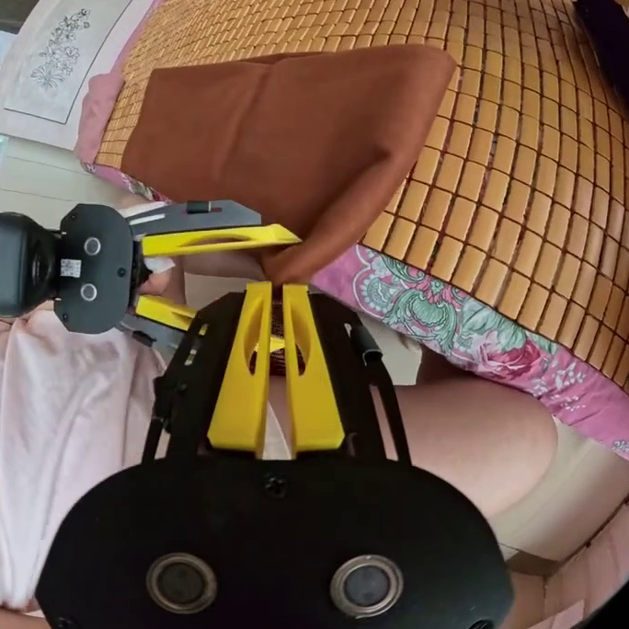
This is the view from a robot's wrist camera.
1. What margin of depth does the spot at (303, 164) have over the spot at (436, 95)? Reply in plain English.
Depth difference is 0.080 m.
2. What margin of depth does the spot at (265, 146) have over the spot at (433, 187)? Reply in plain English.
Depth difference is 0.059 m.
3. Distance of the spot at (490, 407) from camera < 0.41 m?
Yep
